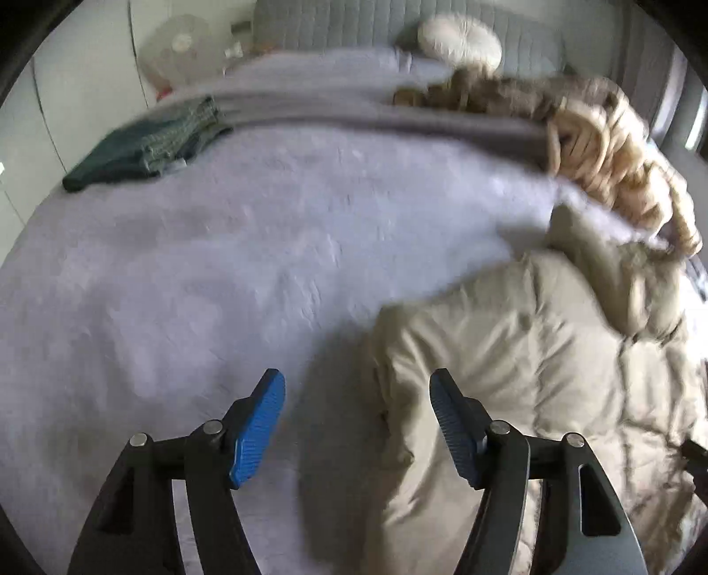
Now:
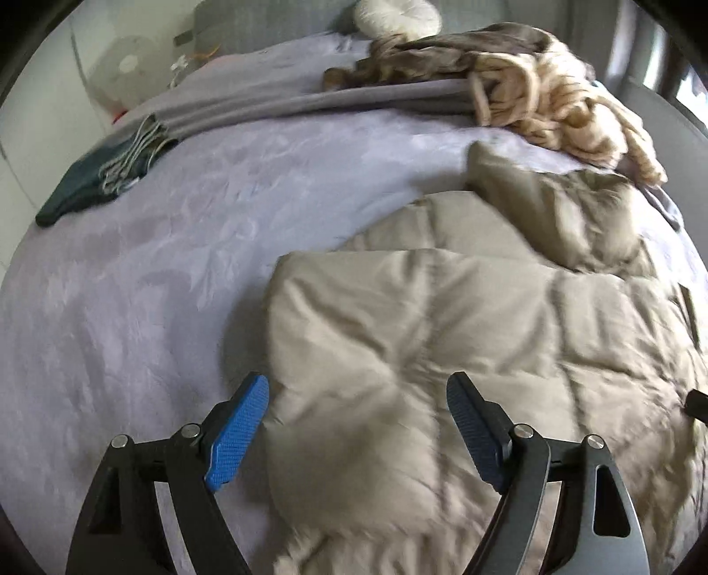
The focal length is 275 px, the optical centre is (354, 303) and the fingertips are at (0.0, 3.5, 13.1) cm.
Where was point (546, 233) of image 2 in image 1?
[620, 307]
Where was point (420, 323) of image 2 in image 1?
[531, 389]
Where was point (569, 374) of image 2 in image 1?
[625, 437]
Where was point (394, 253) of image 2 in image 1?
[509, 316]
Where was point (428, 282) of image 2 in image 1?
[538, 348]
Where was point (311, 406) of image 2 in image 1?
[428, 473]
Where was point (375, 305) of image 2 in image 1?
[494, 369]
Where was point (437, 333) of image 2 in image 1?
[543, 398]
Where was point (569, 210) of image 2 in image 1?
[636, 284]
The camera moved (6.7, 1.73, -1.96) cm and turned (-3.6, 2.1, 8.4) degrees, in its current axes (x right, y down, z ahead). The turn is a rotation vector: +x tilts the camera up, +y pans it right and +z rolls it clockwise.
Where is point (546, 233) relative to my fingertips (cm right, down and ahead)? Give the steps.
In image 1: (620, 307)
Lens distortion: too large to triangulate
Estimated depth: about 18.6 cm
Right of the camera: about 16.2 cm
Down from the camera: about -5.9 cm
Offset = (right, down, depth) - fingertips = (16.2, -5.9, 18.6) - (0.0, 3.5, 13.1) = (16.2, -9.4, 5.5) cm
Would closing now pinch that exact spot? no
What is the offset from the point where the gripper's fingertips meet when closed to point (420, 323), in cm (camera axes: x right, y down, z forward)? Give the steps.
In image 1: (531, 389)
Lens distortion: too large to triangulate
Estimated depth: about 16.2 cm
Right of the camera = (x - centre x) * depth / focal length = (420 - 354) * 16.2 / 275 = 3.9 cm
Down from the camera = (y - centre y) * depth / focal length = (323 - 303) * 16.2 / 275 = 1.2 cm
Offset = (right, down, depth) - fingertips = (3.9, 1.2, 16.2) - (0.0, 3.5, 13.1) = (3.9, -2.3, 3.1) cm
Would closing now pinch that exact spot? no
